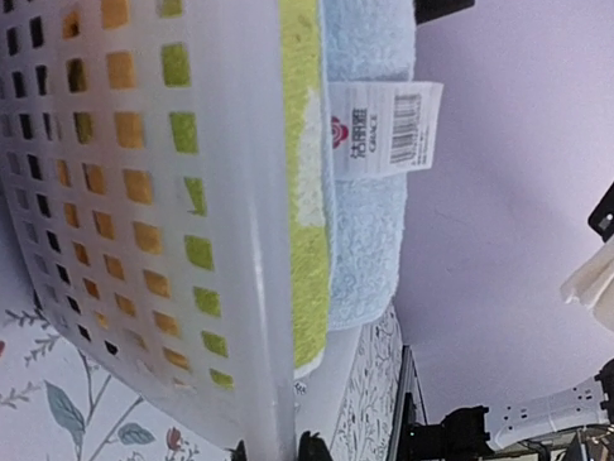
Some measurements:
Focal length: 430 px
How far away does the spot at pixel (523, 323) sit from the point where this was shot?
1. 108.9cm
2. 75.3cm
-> 2
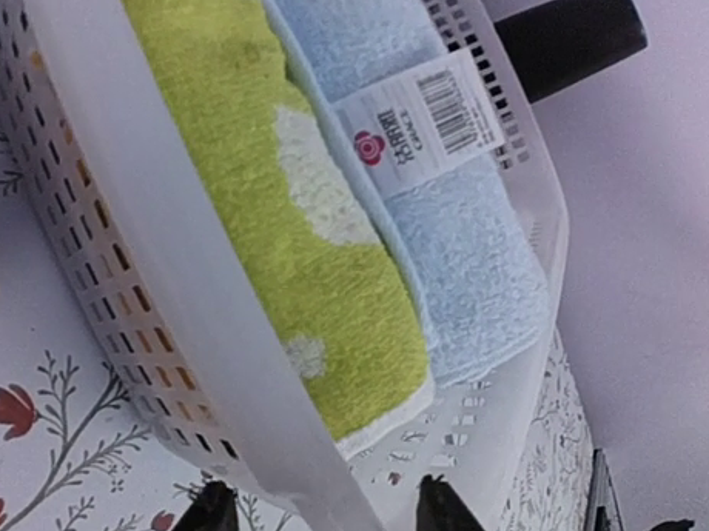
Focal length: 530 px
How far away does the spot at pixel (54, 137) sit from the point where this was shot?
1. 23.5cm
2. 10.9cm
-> 2
